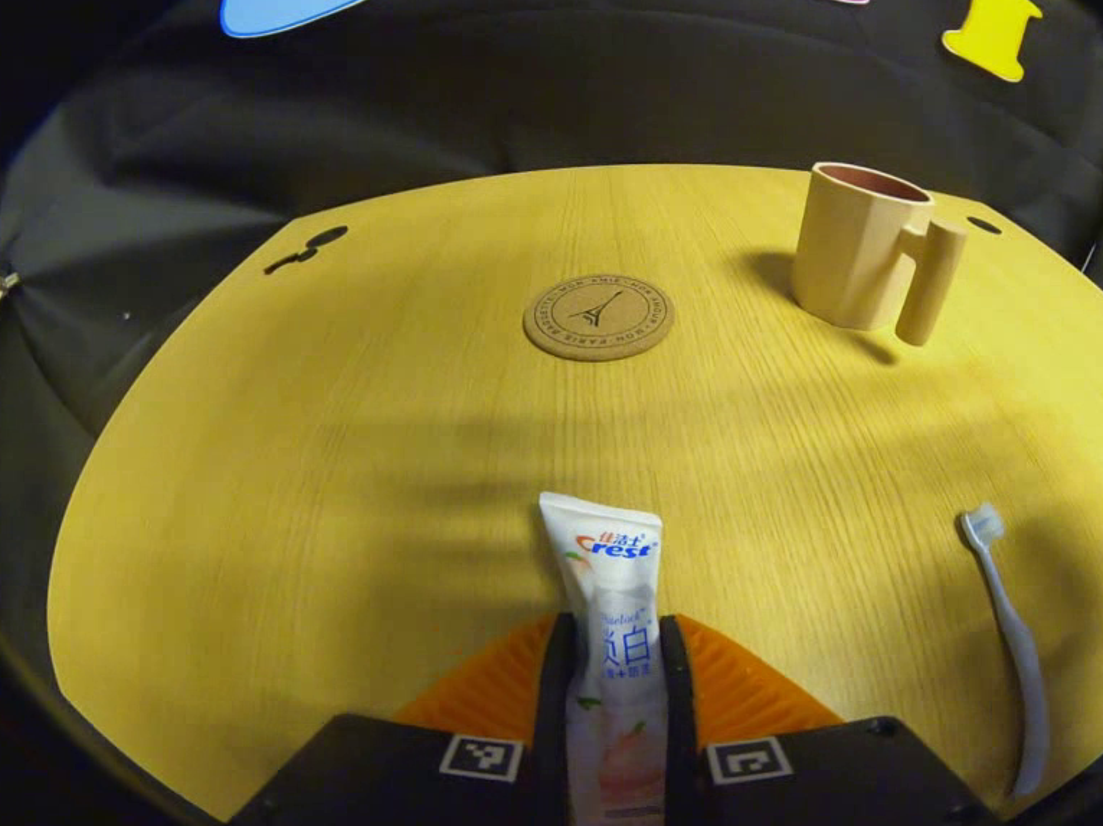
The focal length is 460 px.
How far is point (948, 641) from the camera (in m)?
0.132
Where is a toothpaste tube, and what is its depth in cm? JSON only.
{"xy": [606, 540], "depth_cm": 14.5}
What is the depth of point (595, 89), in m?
0.421
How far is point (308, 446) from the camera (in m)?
0.212
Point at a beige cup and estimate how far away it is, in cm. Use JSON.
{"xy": [876, 242], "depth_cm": 21.9}
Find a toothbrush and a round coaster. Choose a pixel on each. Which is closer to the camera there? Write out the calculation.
Toothbrush: at (978, 523), depth: about 15.8 cm
Round coaster: at (601, 317), depth: about 27.9 cm
Depths: 15.8 < 27.9
Answer: toothbrush
